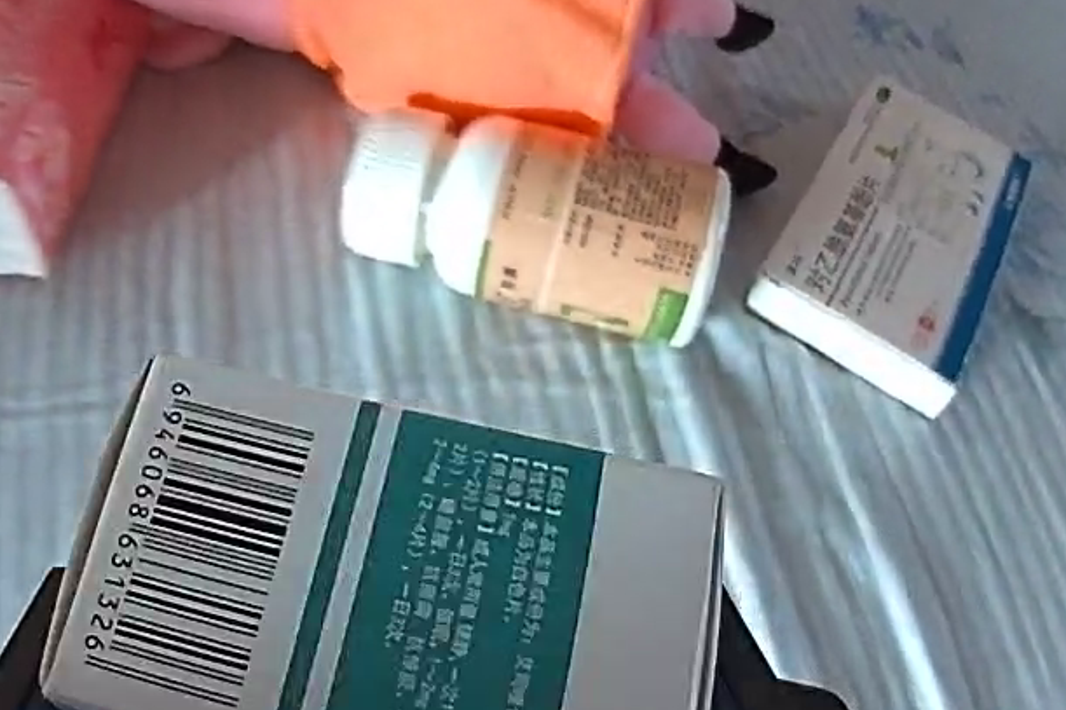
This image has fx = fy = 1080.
grip width for the tan label ... 5 cm.
camera range to the tan label ... 28 cm.
